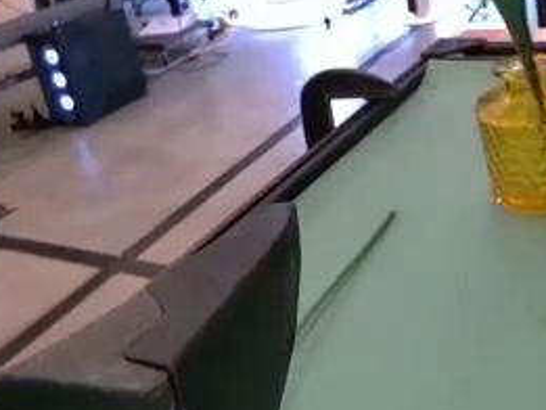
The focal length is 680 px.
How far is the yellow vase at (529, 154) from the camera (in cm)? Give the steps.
Actual size ~ 8.8 cm
Edge pixels: (529, 86), (529, 214)
Apparent size = 214 - 86 = 128 px
Distance from the camera = focal length * actual size / apparent size = 680 * 8.8 / 128 = 46.8 cm
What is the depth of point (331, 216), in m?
0.505
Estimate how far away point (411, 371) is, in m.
0.349
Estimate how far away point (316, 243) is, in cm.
47.1
